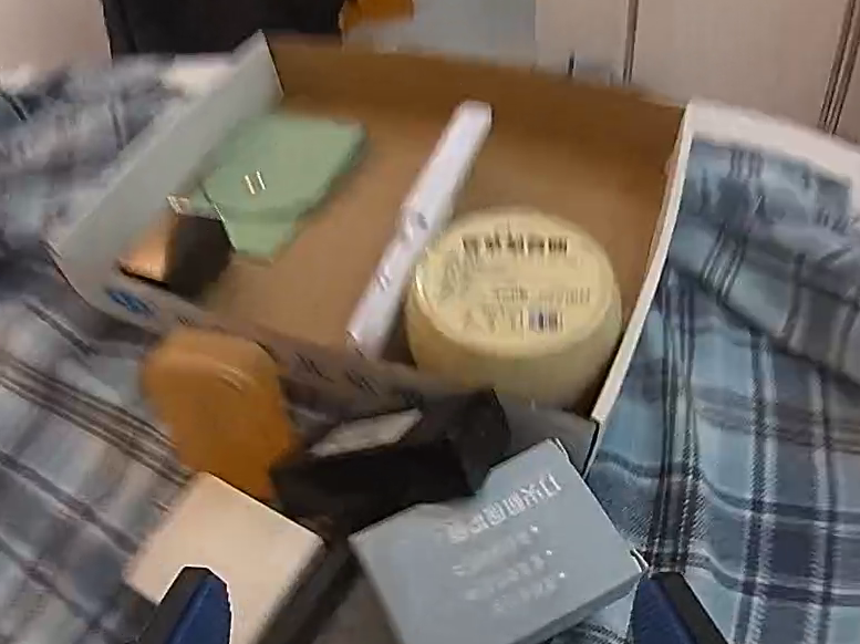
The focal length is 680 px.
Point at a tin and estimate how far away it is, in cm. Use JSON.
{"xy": [513, 310], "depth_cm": 20.7}
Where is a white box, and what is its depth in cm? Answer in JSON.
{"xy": [228, 548], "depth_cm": 19.7}
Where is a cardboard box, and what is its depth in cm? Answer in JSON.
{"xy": [538, 127], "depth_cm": 32.2}
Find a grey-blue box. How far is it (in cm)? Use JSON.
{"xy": [494, 575], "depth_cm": 16.8}
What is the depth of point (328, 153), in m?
0.322
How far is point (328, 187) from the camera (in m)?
0.311
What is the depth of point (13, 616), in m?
0.206
